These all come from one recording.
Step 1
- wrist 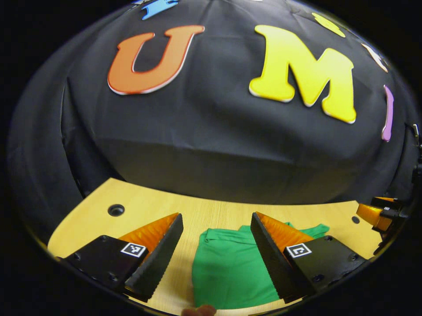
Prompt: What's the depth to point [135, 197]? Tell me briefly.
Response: 13.9 inches from the camera.

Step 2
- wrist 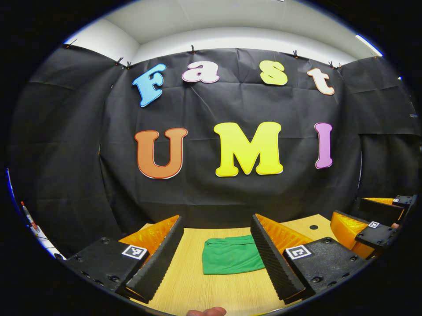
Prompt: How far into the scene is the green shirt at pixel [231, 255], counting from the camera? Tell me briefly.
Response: 16.2 inches, roughly.

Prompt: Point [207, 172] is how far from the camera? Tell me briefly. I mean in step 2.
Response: Approximately 26.6 inches.

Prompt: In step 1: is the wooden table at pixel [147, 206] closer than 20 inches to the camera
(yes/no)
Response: Yes.

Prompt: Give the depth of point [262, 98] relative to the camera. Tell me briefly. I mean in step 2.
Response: 26.5 inches, roughly.

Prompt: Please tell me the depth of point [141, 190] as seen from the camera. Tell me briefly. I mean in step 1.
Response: Somewhere near 15.3 inches.

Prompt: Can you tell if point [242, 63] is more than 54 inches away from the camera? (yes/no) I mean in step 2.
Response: No.

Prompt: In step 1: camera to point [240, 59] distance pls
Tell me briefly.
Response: Approximately 9.8 inches.

